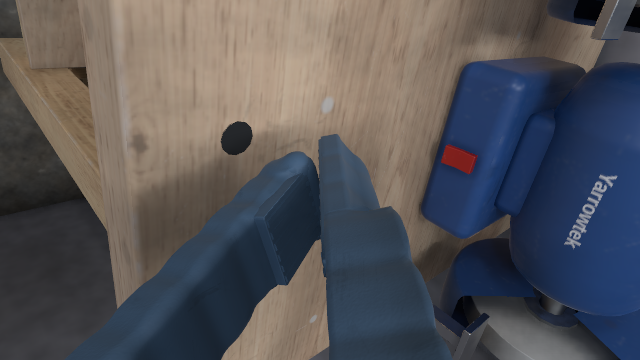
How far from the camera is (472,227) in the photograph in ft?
1.160

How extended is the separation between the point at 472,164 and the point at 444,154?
0.080 ft

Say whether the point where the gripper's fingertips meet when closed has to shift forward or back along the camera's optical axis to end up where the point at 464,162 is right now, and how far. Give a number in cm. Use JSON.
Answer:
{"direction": "forward", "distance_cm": 13.7}

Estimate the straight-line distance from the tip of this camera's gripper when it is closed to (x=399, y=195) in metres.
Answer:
0.175

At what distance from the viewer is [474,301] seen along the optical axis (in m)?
0.378

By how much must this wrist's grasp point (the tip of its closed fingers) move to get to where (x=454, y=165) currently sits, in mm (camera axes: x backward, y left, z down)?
(-144, -109, -8)

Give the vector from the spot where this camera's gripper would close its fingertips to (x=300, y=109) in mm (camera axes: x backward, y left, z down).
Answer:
(-38, 13, -36)

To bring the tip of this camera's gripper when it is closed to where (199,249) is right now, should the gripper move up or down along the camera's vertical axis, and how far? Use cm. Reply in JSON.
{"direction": "down", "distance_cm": 2.5}

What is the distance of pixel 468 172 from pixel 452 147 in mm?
24

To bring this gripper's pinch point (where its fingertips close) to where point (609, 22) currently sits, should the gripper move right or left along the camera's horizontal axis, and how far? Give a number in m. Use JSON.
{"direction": "right", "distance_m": 0.146}

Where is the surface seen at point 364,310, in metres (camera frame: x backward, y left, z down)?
(-0.084, -0.009, 0.027)

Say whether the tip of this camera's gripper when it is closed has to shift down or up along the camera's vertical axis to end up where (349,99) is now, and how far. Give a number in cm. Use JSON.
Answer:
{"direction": "up", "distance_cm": 4.7}

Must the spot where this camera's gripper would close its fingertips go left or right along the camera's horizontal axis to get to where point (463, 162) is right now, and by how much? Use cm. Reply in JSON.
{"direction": "right", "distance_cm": 11.4}

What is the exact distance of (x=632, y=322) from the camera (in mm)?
360

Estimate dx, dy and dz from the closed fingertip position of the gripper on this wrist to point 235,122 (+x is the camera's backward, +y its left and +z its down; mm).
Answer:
(-12, 45, -25)

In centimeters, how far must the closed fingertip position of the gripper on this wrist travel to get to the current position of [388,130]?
12.1

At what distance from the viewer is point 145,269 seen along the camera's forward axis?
0.209m

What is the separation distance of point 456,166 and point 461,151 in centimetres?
1.4

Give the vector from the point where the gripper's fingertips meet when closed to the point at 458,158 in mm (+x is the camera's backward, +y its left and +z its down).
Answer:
(-140, -111, -14)

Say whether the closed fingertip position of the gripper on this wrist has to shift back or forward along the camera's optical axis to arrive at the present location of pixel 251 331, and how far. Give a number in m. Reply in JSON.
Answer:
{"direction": "forward", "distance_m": 0.103}
